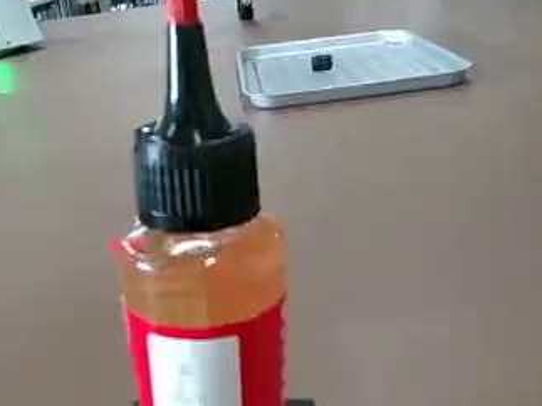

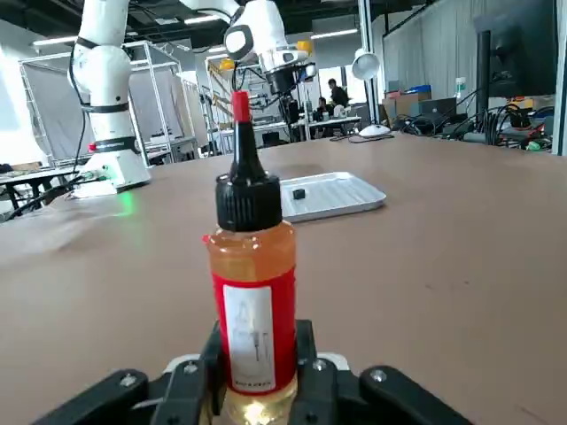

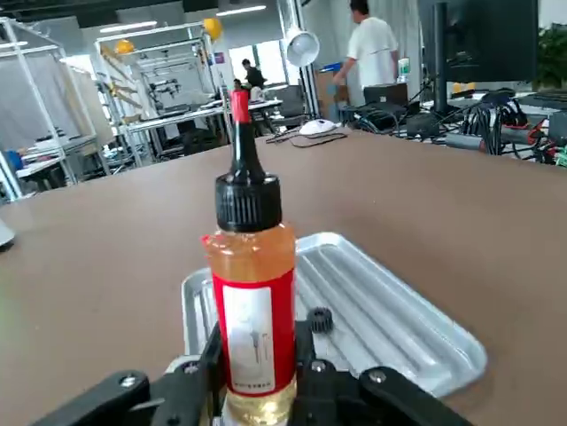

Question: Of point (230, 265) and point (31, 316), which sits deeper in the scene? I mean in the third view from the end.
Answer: point (31, 316)

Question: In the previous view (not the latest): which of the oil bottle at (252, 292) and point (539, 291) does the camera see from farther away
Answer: point (539, 291)

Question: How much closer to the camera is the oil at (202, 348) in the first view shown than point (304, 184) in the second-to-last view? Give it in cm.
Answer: 58.4

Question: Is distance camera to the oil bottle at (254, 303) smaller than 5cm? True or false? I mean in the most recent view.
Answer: false

